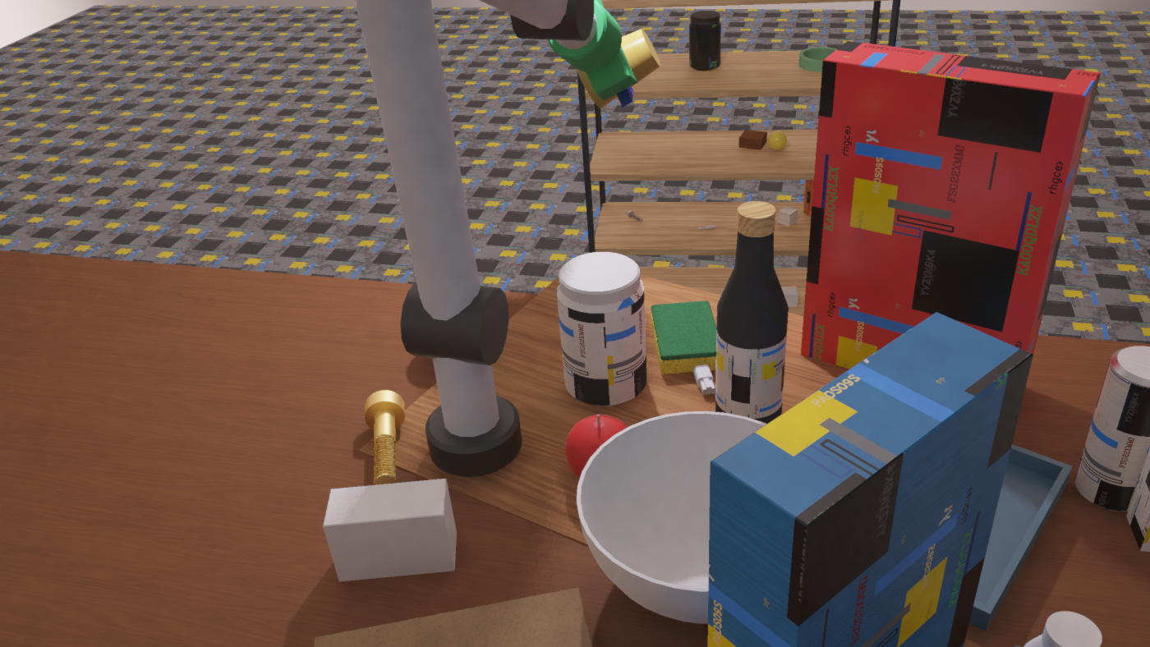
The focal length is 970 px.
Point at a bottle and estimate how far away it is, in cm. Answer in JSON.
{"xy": [752, 323], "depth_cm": 80.4}
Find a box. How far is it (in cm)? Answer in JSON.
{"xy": [391, 529], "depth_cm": 75.9}
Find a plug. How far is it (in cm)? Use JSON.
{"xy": [704, 378], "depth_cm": 95.7}
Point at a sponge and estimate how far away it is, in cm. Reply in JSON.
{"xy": [684, 336], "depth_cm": 99.9}
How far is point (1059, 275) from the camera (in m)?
2.778
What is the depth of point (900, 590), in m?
0.537
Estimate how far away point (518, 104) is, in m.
4.178
